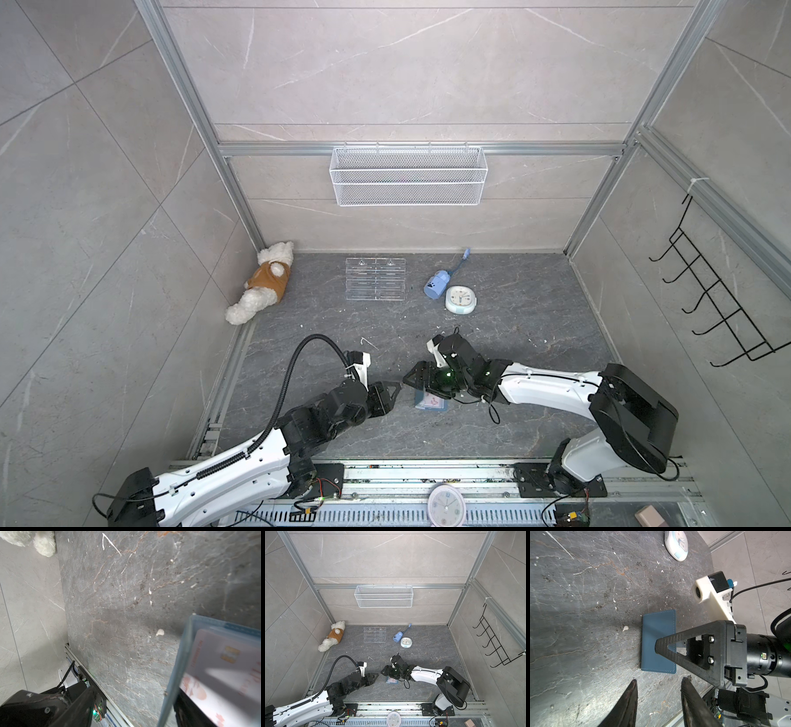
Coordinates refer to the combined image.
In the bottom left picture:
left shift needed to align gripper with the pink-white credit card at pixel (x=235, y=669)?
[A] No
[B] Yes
[A]
